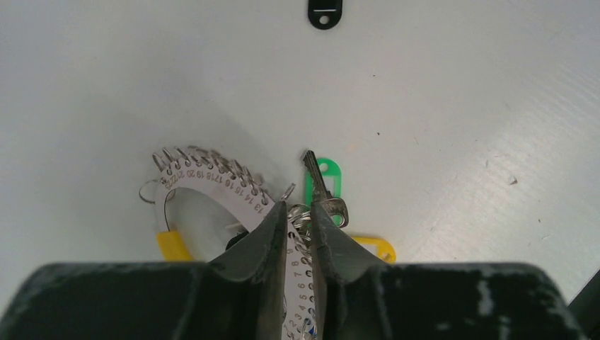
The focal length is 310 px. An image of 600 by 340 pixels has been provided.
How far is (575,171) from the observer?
0.592 feet

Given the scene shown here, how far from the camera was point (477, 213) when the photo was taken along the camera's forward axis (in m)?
0.187

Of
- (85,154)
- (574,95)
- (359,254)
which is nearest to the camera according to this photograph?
(359,254)

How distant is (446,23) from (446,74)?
0.032 metres

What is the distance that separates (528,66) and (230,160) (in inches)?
7.62

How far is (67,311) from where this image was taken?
3.1 cm

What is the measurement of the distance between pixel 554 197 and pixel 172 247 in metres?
0.241

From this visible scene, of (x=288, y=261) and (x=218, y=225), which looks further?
(x=218, y=225)

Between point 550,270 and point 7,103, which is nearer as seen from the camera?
point 550,270

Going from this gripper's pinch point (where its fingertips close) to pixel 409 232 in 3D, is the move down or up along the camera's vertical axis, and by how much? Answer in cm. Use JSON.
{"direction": "down", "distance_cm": 2.1}

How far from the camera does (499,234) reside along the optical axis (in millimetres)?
186

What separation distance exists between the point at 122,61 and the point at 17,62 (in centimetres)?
8.2

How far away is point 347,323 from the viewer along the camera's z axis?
0.054 meters

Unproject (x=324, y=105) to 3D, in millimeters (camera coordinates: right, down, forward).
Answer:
(14, -43, 196)

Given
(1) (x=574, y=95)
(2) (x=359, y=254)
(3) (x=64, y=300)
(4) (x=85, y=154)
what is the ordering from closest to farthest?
(3) (x=64, y=300)
(2) (x=359, y=254)
(1) (x=574, y=95)
(4) (x=85, y=154)

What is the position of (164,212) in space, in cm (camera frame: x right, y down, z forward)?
(-9.4, 2.7, 20.7)

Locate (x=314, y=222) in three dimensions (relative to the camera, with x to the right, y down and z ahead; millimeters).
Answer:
(4, 19, 114)

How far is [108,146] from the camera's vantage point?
213mm

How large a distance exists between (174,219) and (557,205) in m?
0.243

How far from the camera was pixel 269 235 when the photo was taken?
0.323ft

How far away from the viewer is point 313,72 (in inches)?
7.73

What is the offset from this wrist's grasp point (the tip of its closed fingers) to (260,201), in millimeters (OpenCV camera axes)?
(-23, 0, 30)

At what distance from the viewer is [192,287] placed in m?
0.033

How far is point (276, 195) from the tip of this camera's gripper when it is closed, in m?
0.053

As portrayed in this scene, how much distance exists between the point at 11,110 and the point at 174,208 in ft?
0.471

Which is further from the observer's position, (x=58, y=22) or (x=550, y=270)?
(x=58, y=22)

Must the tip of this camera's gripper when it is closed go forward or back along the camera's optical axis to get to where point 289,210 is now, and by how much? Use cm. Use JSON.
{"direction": "forward", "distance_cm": 4.8}
